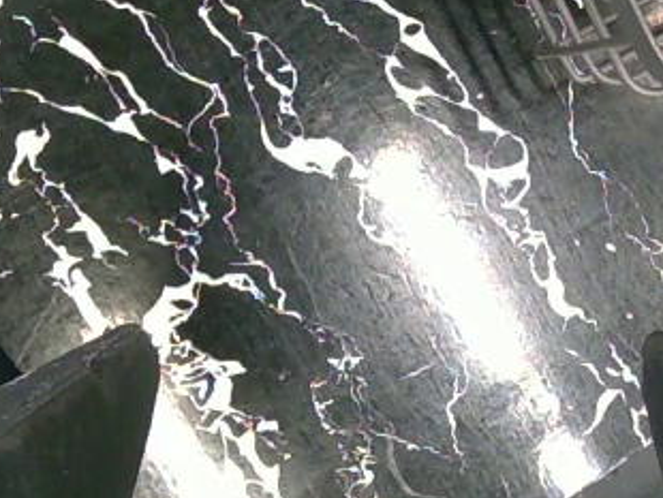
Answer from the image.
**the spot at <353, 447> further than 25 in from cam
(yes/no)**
no

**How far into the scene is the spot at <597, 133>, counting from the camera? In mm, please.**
339 mm

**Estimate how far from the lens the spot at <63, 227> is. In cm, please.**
32 cm

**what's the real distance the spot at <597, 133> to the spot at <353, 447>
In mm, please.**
163 mm

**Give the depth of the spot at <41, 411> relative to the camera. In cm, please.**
11 cm

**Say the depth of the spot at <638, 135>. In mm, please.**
341 mm

